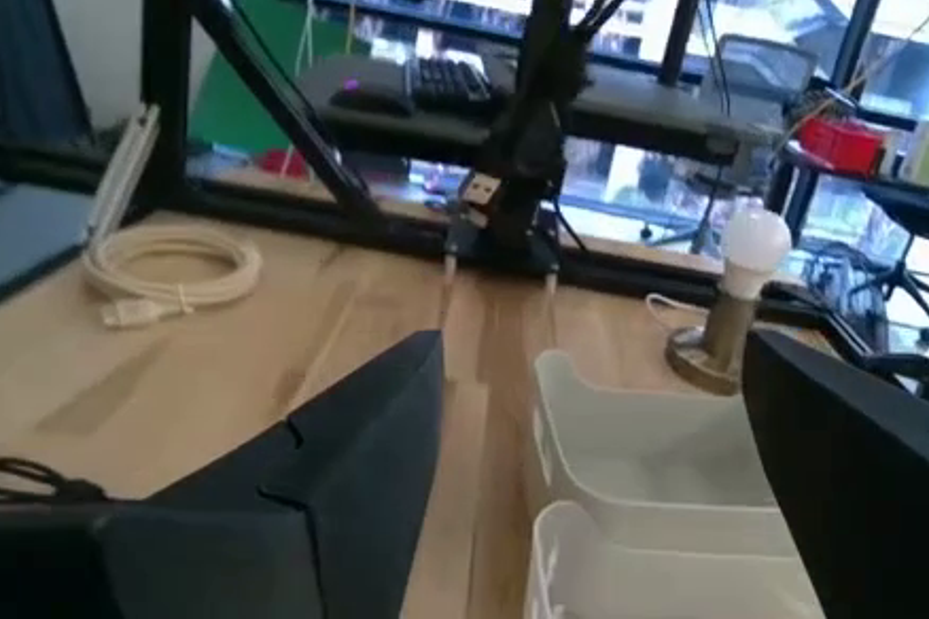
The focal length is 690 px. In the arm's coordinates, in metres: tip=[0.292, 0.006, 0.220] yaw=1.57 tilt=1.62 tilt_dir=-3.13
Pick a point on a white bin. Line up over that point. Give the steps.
White bin: at (599, 579)
Where the gripper would land: below the image
Offset right in the image ~ 0.057 m
Offset up in the image ~ 0.165 m
Image right, in the arm's axes = (cos(yaw), sin(yaw)) = (cos(1.57), sin(1.57)) = (0.001, 1.000)
Image up, in the arm's axes = (-sin(yaw), cos(yaw)) = (-1.000, 0.001)
Move = offset right * image right + offset up * image up = 0.057 * (0.001, 1.000) + 0.165 * (-1.000, 0.001) = (-0.165, 0.057) m
Goal = tip + move = (0.292, 0.006) + (-0.165, 0.057) = (0.127, 0.063) m
Length of the move = sqrt((-0.165)**2 + 0.057**2) = 0.175 m
Lined up before moving (within 0.02 m)? 0.175 >= 0.02, so no
